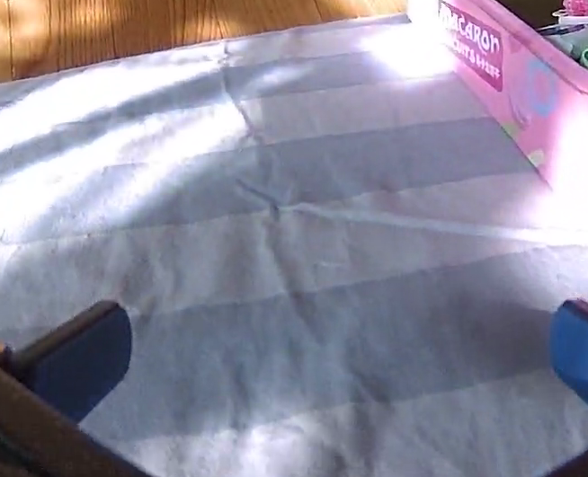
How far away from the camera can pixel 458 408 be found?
0.23m

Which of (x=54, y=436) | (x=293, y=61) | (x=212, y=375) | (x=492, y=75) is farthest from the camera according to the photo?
(x=293, y=61)

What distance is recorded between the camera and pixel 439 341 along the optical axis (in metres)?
0.25

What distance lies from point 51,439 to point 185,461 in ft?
0.50

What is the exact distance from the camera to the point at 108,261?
0.31 meters

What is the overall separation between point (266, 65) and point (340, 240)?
0.701ft

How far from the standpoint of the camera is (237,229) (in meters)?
0.32

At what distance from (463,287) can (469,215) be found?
50mm

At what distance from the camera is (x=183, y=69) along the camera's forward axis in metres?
0.48

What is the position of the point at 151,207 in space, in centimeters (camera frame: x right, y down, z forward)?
(-7.3, -1.5, 33.9)

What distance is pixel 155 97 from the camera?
44.6 centimetres

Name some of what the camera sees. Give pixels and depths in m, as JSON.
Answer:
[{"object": "striped sheet", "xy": [153, 181], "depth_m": 0.358}]

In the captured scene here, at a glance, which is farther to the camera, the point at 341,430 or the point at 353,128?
the point at 353,128

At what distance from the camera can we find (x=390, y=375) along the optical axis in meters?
0.24

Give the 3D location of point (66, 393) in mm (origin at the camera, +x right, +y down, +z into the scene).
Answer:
(-40, 28, 111)

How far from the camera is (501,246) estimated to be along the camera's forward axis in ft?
0.96

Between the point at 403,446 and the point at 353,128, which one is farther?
the point at 353,128

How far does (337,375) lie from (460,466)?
0.191 ft
